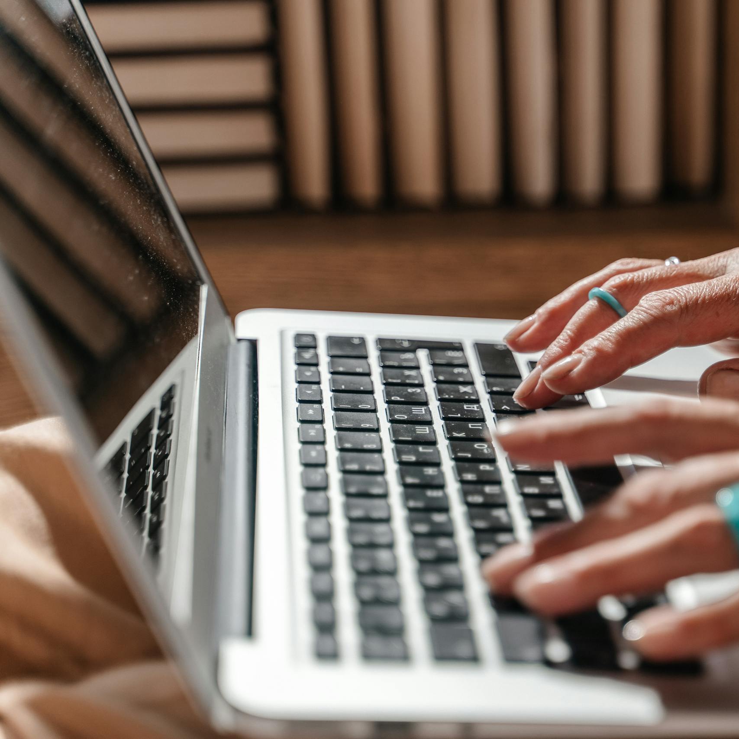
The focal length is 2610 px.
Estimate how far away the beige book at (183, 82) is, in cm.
170.4
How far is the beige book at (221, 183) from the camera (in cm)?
176.7
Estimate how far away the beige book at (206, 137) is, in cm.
173.9
